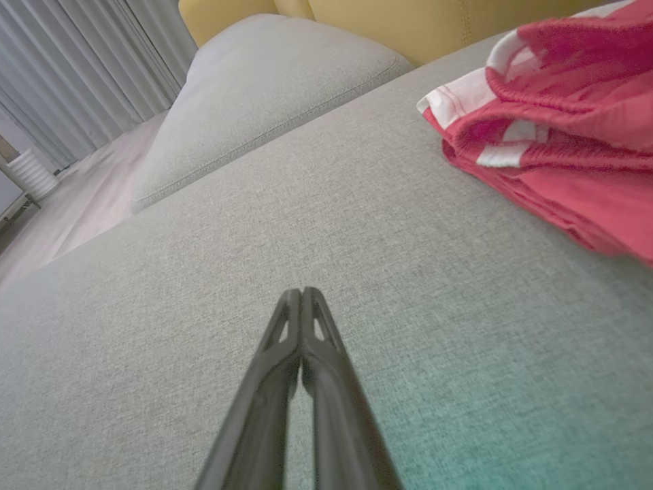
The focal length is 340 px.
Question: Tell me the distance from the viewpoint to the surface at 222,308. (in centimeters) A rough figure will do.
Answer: About 19 cm from the camera.

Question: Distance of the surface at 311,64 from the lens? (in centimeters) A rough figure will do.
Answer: Roughly 61 cm from the viewpoint.

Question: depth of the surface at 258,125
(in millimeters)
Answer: 547 mm, roughly.

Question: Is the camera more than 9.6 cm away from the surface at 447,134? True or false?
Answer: true

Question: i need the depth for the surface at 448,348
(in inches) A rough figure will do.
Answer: That's 5 in.

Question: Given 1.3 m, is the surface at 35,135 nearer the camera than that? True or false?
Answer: false

